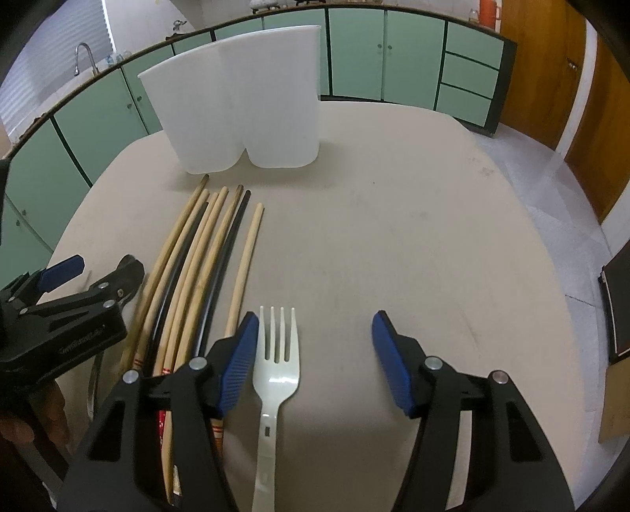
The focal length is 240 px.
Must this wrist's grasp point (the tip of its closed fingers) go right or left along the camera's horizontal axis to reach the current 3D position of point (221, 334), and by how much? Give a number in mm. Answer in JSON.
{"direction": "left", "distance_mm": 55}

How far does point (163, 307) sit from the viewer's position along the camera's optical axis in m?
0.14

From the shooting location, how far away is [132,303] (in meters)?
0.14

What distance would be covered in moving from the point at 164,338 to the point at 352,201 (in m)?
0.16

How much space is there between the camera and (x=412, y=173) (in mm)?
192

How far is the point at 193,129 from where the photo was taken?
0.559ft

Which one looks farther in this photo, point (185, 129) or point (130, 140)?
point (130, 140)

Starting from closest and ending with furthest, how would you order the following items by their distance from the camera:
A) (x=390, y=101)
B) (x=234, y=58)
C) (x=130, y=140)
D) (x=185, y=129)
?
(x=234, y=58)
(x=185, y=129)
(x=130, y=140)
(x=390, y=101)

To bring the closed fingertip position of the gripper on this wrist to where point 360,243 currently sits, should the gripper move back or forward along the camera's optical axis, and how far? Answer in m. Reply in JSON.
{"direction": "forward", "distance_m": 0.025}

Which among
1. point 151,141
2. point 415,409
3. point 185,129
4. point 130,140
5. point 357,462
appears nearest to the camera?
point 415,409

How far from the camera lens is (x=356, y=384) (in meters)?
0.11

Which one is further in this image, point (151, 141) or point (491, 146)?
point (491, 146)

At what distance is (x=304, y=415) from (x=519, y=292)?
0.16 metres

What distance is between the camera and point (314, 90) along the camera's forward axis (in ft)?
0.48

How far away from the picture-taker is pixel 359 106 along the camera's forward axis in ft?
0.92

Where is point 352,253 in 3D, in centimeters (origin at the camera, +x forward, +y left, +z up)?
(15.1, -2.3, 0.3)

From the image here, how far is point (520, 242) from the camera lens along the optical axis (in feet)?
0.48

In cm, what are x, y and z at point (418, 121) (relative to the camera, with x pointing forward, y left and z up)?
(25.6, -13.1, 17.6)

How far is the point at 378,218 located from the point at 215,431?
16.7cm

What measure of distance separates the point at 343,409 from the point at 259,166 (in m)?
0.20

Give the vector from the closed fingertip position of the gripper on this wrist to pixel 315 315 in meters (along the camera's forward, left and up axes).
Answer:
(0.001, 0.001, 0.005)

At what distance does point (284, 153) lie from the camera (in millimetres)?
193

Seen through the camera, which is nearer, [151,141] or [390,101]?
[151,141]

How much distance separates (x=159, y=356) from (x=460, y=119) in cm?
183.2

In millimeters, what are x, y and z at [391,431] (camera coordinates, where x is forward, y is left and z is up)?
(92, -37, -85)

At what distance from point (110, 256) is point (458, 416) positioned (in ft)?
0.87

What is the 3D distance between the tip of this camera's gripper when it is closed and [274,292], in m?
0.03
